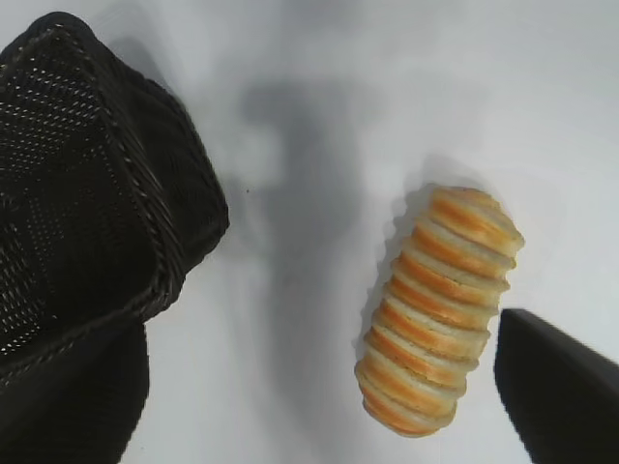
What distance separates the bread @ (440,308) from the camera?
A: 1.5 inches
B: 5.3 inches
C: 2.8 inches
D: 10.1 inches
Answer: D
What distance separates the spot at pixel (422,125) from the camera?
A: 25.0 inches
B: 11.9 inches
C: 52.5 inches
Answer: B
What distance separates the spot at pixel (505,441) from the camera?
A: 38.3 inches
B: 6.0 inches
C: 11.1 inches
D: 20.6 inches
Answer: C
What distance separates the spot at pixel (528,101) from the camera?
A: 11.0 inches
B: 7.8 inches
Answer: A
